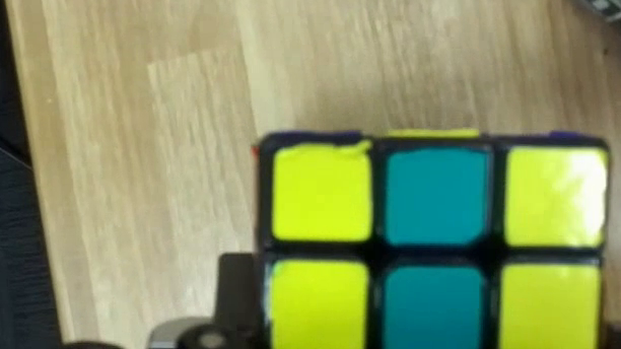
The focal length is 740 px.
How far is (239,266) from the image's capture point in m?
0.152

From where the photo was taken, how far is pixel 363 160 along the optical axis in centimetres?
12.7

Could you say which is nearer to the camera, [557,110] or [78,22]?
[557,110]

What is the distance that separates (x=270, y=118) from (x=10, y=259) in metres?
0.915

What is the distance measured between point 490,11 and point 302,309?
8.6 cm

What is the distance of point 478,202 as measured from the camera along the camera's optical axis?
0.421 feet

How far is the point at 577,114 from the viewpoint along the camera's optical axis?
170mm

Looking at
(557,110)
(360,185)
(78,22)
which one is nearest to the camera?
(360,185)

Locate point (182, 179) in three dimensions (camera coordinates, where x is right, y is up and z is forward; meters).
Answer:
(-0.033, -0.001, 0.189)

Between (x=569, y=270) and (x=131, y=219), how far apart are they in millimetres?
111

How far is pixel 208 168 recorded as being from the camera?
0.615ft

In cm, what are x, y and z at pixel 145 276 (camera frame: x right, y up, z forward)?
(-4.3, -2.7, 19.2)

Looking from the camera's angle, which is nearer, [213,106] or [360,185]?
[360,185]

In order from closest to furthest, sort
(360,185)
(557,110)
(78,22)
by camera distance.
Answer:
1. (360,185)
2. (557,110)
3. (78,22)

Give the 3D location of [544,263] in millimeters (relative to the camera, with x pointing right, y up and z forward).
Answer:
(39, -15, 129)

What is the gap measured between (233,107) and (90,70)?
41 millimetres

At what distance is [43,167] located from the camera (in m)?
0.197

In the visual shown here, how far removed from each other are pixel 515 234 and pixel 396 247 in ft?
0.066

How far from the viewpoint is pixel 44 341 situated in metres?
0.991

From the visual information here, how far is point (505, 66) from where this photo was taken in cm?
17.3

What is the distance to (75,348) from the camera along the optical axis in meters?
0.113

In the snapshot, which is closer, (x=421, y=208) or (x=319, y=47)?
(x=421, y=208)

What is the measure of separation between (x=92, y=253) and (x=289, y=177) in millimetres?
90
